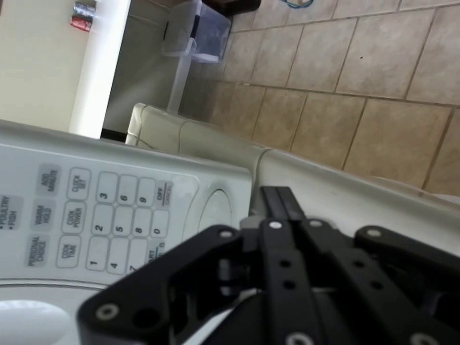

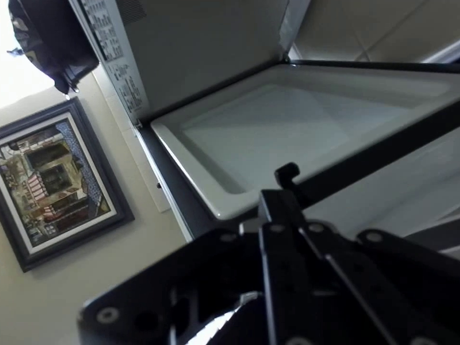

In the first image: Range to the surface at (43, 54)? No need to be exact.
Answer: Its depth is about 199cm.
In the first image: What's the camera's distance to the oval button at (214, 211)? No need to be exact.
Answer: Maybe 24cm.
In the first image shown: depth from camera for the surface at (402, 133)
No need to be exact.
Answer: Looks like 126cm.
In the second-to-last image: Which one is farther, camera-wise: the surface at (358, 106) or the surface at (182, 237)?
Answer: The surface at (358, 106) lies farther out.
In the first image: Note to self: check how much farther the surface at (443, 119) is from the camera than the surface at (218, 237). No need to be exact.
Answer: I'd say 104cm.
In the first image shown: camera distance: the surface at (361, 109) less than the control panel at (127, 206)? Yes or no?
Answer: No
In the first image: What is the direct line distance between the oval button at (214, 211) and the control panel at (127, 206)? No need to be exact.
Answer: Roughly 6cm.
